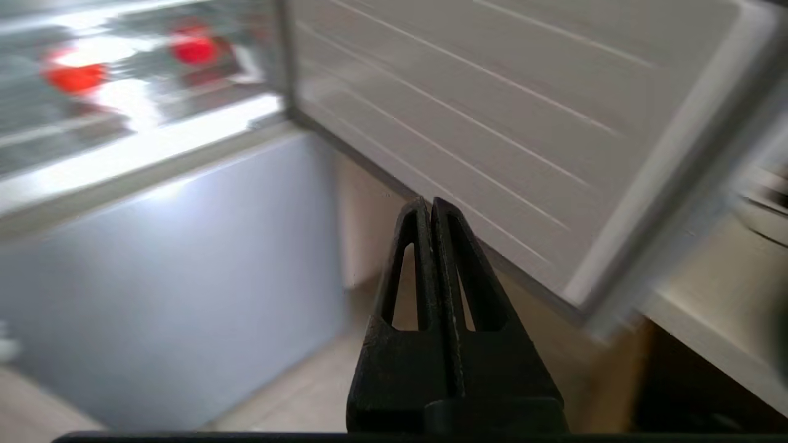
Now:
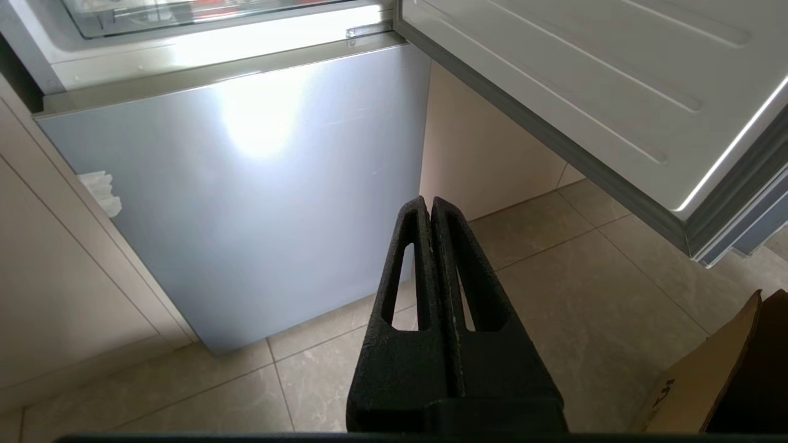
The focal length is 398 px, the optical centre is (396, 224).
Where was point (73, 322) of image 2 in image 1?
out of view
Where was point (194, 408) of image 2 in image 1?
out of view
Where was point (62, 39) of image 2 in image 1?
out of view
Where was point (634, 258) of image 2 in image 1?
hidden
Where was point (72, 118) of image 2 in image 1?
out of view
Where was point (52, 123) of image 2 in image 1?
out of view
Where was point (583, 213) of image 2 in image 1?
hidden
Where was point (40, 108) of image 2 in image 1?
out of view
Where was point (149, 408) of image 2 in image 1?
out of view
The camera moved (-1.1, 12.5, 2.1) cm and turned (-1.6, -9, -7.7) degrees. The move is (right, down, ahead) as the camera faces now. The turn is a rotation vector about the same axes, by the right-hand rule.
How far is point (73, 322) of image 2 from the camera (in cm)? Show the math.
Match in image 1: out of view, so can't triangulate
Depth by eye ≈ 86.8 cm
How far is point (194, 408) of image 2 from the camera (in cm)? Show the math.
Match in image 1: out of view, so can't triangulate
Depth by eye ≈ 101.2 cm
